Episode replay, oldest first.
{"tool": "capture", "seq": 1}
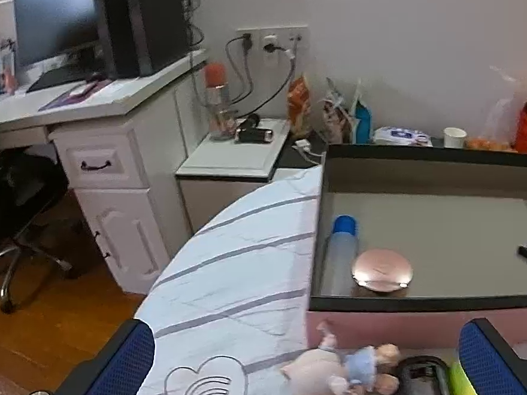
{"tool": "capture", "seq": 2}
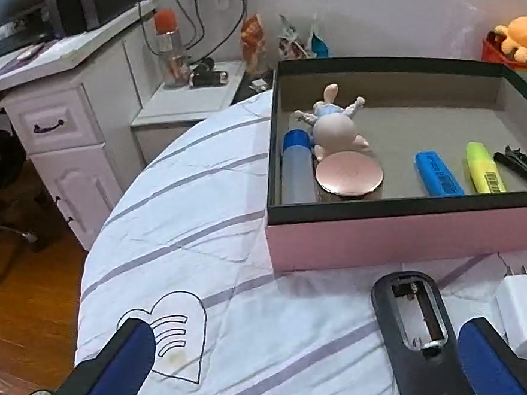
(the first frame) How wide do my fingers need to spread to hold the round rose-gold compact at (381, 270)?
Width-wise, the round rose-gold compact at (381, 270) comes in at 4.7cm.
